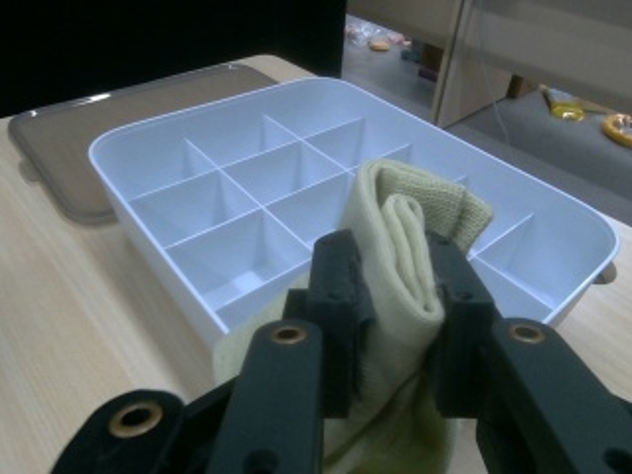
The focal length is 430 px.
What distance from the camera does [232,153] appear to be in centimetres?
40.1

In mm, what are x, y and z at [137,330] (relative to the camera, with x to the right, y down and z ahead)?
(-119, 63, 293)

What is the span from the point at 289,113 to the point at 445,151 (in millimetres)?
156

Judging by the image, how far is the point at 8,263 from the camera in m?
0.335

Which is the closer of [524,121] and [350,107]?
[350,107]

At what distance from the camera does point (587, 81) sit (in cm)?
134.9

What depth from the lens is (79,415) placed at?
0.251 metres

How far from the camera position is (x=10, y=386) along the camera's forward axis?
26.3 centimetres

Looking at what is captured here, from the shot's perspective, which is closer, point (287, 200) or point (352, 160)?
point (287, 200)

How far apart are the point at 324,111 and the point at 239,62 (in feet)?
0.915

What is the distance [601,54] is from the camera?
128.7 cm

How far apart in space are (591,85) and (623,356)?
1392 millimetres

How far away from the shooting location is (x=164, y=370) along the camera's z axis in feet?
0.892

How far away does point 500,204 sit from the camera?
0.321m

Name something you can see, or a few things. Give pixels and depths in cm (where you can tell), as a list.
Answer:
- brown translucent lid (109, 105): 52.2 cm
- white divided tray (151, 135): 35.0 cm
- folded pale yellow cloth (407, 245)

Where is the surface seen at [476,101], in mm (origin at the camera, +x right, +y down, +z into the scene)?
(753, -632, 1958)

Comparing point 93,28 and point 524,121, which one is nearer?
point 93,28

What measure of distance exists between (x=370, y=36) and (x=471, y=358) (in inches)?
108.46
